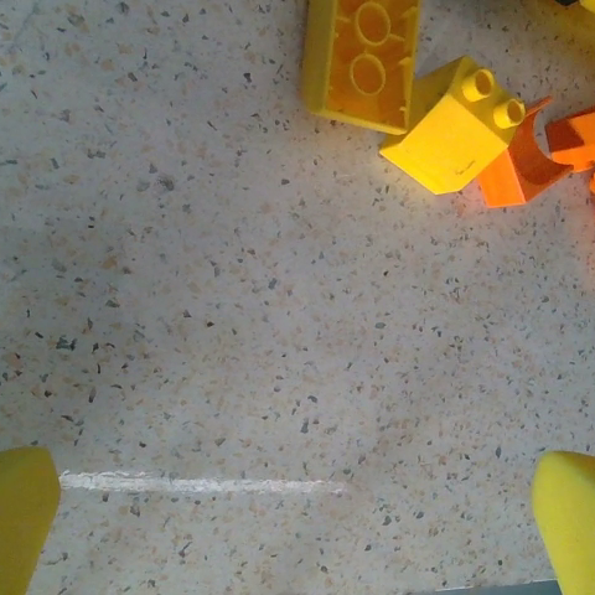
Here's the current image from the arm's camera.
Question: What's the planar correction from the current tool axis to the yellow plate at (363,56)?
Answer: The sideways and vertical offset from the gripper's axis to the yellow plate at (363,56) is 2.1 cm to the right and 7.2 cm up.

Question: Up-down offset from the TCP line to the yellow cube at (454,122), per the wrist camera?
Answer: Viewed through the wrist-mounted camera, the yellow cube at (454,122) is displaced vertically from the gripper's boresight by 5.2 cm up.

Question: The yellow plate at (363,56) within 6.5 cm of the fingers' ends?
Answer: no

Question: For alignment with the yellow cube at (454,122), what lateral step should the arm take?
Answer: Compared with the fingertips, the yellow cube at (454,122) sits off to the side by 5.3 cm to the right.

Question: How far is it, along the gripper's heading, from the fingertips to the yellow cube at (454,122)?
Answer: Only counting the approach direction, the yellow cube at (454,122) is forward of the fingertip plane by 10.4 cm.

